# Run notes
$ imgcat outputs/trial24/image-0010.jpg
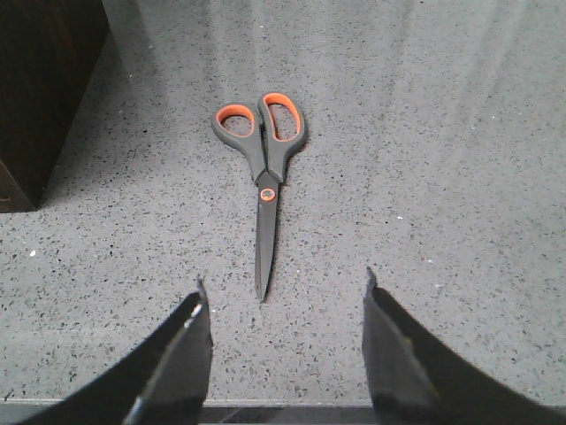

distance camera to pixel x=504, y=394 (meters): 0.067
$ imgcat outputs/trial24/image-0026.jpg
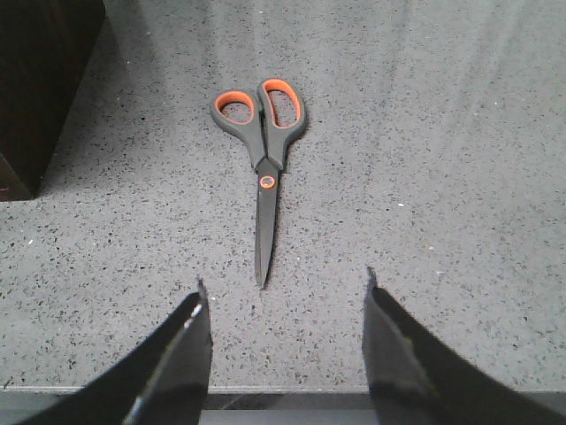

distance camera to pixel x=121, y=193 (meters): 0.315
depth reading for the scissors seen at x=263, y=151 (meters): 0.327
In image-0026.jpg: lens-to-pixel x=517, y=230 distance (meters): 0.296
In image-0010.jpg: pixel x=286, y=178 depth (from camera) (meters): 0.336
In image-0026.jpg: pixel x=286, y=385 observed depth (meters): 0.234
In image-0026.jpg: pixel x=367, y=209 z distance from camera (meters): 0.307
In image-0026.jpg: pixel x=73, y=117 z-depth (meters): 0.362
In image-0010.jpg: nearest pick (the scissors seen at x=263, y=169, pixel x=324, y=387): pixel x=324, y=387
